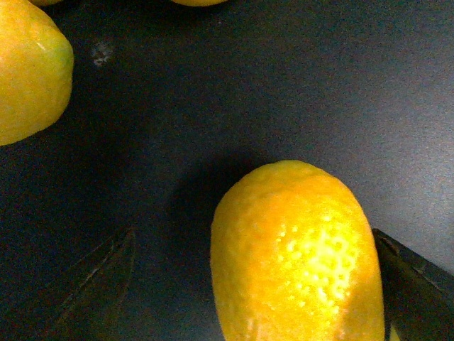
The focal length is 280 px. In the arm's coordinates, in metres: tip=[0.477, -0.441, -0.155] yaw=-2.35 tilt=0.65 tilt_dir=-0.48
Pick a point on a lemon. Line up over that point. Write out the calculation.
Lemon: pixel (295, 270)
Where the gripper would land: (249, 237)
Offset right in the picture ≈ 0.016 m
Offset up in the picture ≈ -0.005 m
Picture right, in the arm's axes = (cos(yaw), sin(yaw)) = (cos(-2.35), sin(-2.35)) = (-0.703, -0.711)
Picture up, in the arm's axes = (-sin(yaw), cos(yaw)) = (0.711, -0.703)
Move = offset right × picture right + offset up × picture up = 0.016 × (-0.703, -0.711) + (-0.005) × (0.711, -0.703) = (-0.015, -0.008) m
New position = tip + move = (0.477, -0.441) + (-0.015, -0.008) = (0.462, -0.449) m
Length of the move = √((-0.015)² + (-0.008)²) = 0.017 m
Already lined up (within 0.02 m)? 0.017 < 0.02, so yes
